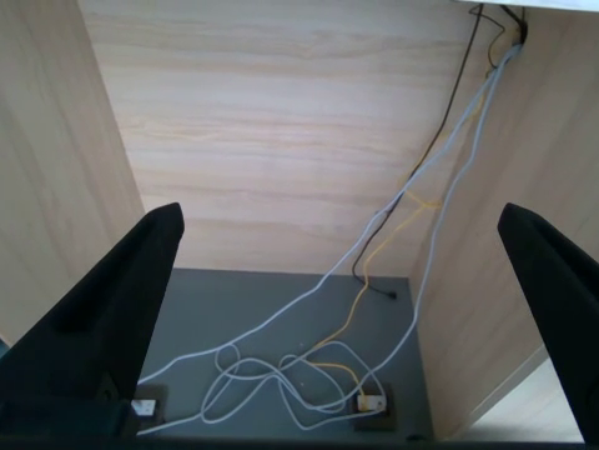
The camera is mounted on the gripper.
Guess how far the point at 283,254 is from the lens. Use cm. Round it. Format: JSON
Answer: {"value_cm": 117}
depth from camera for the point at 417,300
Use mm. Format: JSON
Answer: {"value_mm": 1144}
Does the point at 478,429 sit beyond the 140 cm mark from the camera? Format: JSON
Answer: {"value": false}
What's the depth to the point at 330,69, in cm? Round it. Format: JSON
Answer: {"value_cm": 79}
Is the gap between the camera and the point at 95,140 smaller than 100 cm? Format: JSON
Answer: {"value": true}
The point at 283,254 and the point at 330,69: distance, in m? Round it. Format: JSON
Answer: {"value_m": 0.54}
